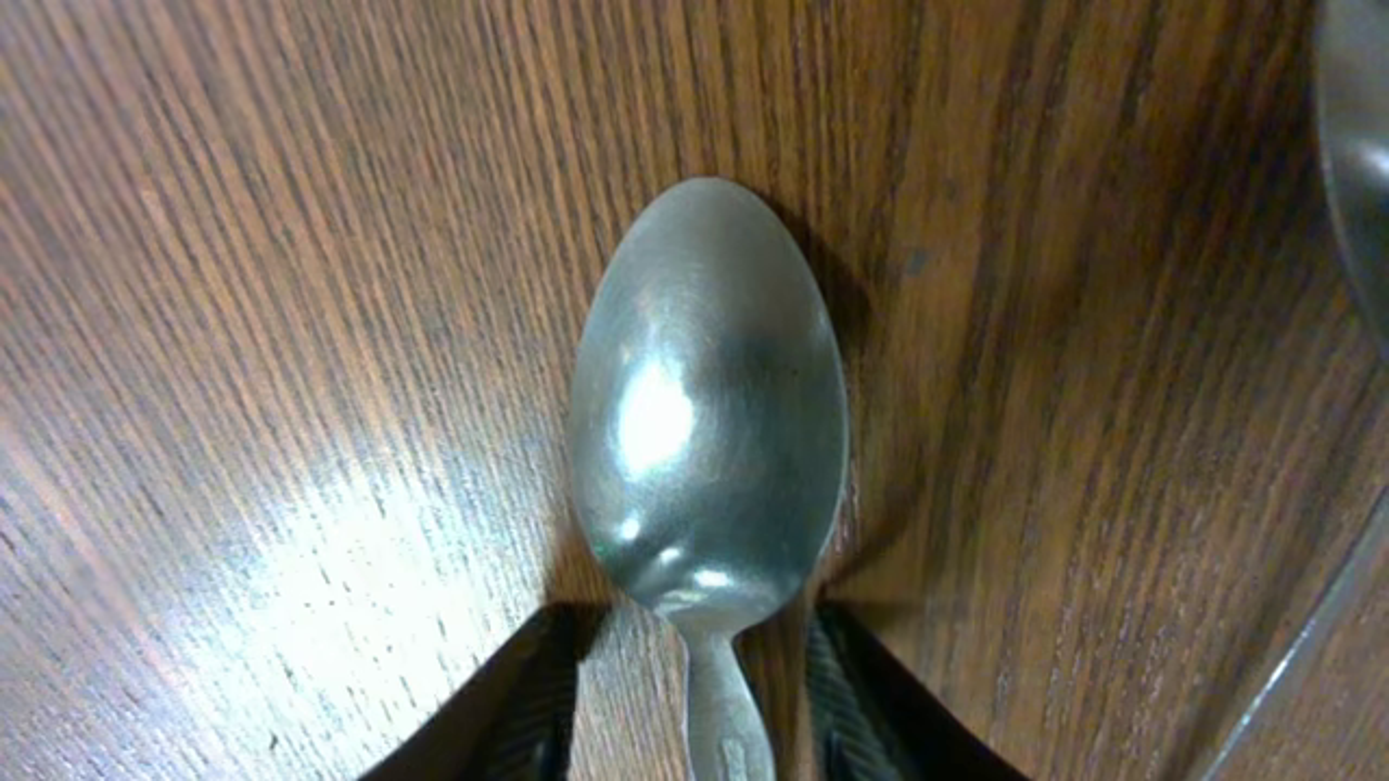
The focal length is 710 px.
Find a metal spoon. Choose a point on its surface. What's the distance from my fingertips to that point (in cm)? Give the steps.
Where the fingertips would meet: at (689, 641), depth ≈ 9.5 cm
Metal spoon: at (710, 408), depth ≈ 6.4 cm
Forward = object depth − fingertip depth = 6.4 − 9.5 = -3.1 cm
Right of the fingertips ≈ 0.2 cm
Down from the fingertips ≈ -3.2 cm
Straight-line distance = √(forward² + right² + down²) = √((-3.1)² + 0.2² + (-3.2)²) = 4.5 cm
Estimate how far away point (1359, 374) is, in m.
0.077
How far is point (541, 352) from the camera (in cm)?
7.7
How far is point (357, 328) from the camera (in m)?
0.076
